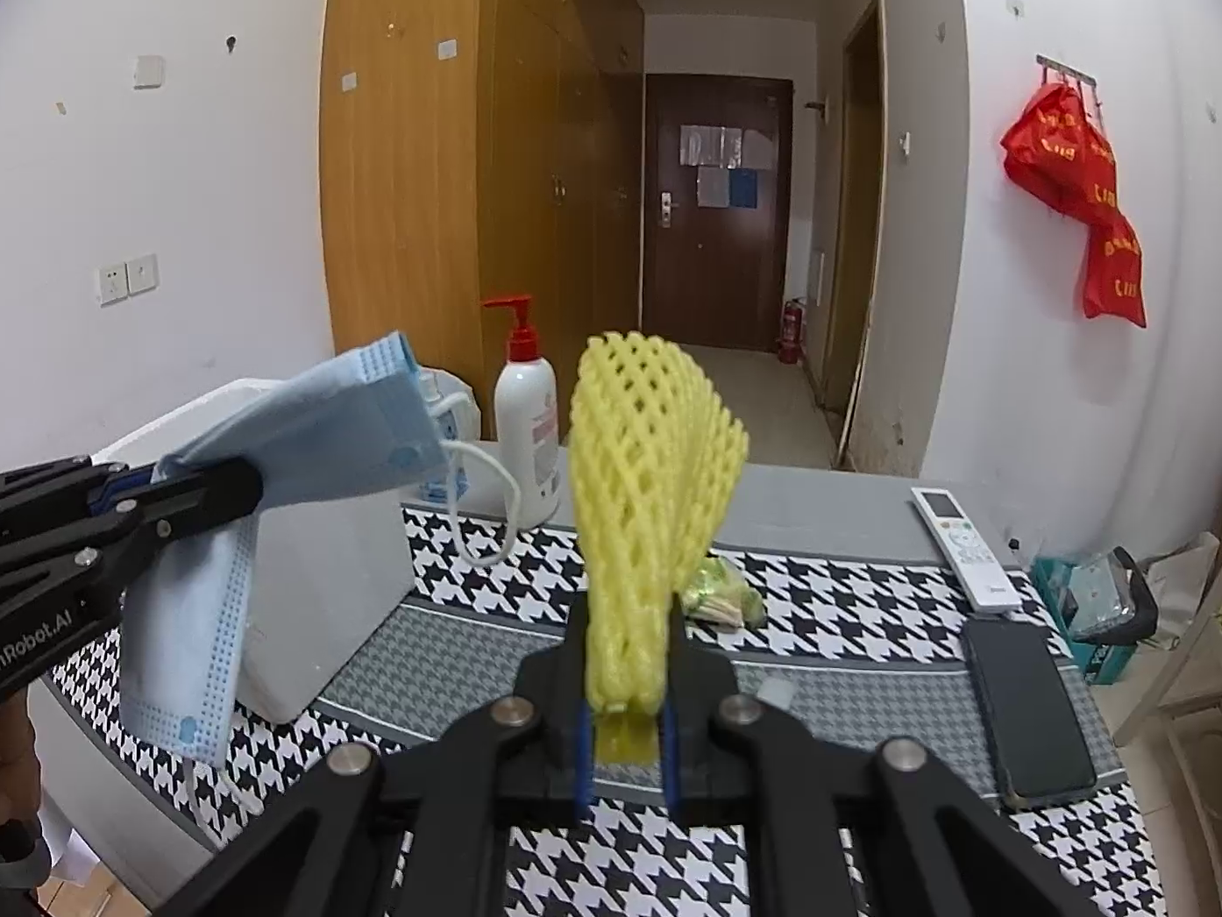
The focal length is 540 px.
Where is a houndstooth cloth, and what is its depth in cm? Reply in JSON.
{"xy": [622, 878], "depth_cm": 20.3}
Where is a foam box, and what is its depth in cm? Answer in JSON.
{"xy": [332, 572], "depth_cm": 30.1}
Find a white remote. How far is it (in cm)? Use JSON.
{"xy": [963, 546], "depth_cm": 40.9}
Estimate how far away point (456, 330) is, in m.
1.519
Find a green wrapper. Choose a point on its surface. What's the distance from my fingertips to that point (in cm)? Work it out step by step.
Where the fingertips would meet: pixel (627, 615), depth: about 12.9 cm
Green wrapper: pixel (724, 593), depth: about 35.9 cm
Forward = object depth - fingertip depth = 35.9 - 12.9 = 23.0 cm
Right of the fingertips: about 6.9 cm
Down from the fingertips: about 5.0 cm
Total distance = sqrt(forward^2 + right^2 + down^2) = sqrt(23.0^2 + 6.9^2 + 5.0^2) = 24.5 cm
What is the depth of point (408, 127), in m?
1.247
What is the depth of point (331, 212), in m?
1.404
